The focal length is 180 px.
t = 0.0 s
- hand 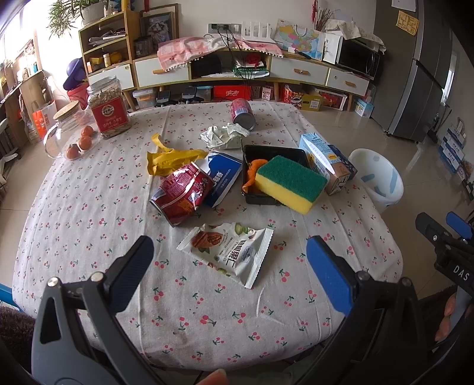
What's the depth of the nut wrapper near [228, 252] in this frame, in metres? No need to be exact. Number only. 0.22
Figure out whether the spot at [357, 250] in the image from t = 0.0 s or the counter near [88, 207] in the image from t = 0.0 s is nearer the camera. spot at [357, 250] in the image from t = 0.0 s
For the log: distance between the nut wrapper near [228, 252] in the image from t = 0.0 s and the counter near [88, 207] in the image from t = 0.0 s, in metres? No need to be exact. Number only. 0.25
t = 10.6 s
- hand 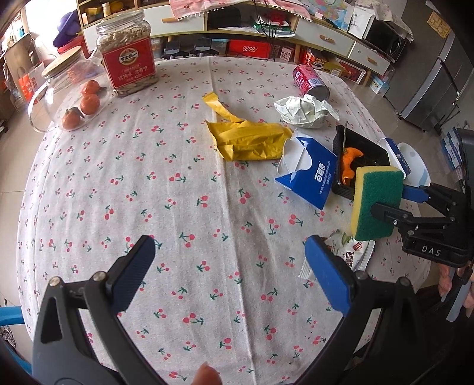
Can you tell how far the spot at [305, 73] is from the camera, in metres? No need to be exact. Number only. 0.27
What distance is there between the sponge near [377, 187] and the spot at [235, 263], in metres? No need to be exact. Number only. 0.17
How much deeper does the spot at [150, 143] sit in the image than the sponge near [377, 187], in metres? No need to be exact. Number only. 0.07
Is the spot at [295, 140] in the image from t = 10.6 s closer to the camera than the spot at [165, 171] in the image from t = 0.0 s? Yes.
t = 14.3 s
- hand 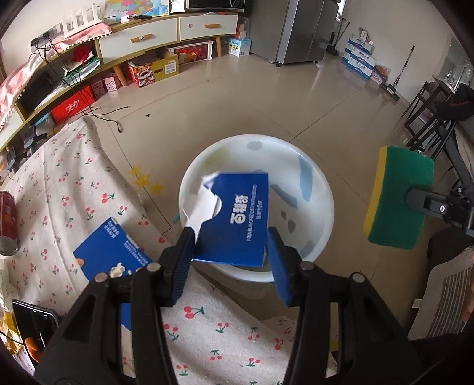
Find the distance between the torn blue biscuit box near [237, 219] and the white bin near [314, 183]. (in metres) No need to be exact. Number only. 0.16
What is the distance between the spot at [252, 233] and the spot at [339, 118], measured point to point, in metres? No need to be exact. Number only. 1.07
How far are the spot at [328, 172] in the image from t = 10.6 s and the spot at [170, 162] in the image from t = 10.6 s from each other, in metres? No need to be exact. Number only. 0.19
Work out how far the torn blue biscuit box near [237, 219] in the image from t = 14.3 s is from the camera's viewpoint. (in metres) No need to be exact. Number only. 0.12
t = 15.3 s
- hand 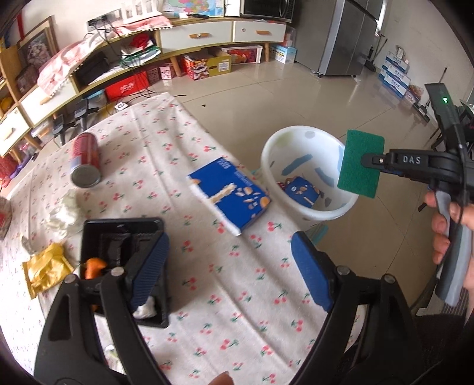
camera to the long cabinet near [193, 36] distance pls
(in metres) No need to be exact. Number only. 0.79
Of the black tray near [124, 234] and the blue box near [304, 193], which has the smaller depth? black tray
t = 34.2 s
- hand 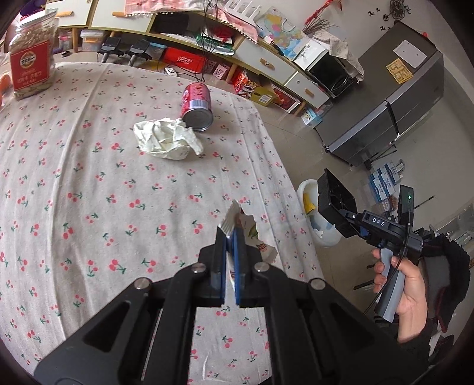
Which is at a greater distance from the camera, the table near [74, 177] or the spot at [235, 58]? spot at [235, 58]
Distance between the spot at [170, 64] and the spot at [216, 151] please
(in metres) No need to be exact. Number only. 1.00
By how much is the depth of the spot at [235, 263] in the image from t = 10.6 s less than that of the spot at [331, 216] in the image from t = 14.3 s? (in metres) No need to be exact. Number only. 0.03
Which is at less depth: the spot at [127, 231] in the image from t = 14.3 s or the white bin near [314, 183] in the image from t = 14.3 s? spot at [127, 231] in the image from t = 14.3 s
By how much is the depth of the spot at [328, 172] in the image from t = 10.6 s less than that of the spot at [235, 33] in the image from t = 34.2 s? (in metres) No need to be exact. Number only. 0.65
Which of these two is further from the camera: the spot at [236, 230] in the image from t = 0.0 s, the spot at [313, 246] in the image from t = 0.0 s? spot at [236, 230] in the image from t = 0.0 s
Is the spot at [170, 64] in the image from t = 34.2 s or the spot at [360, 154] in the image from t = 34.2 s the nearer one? spot at [170, 64] in the image from t = 34.2 s
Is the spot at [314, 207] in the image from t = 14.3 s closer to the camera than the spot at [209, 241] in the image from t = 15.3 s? No.
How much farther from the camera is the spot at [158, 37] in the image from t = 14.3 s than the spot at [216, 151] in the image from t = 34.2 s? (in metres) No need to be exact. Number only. 0.42
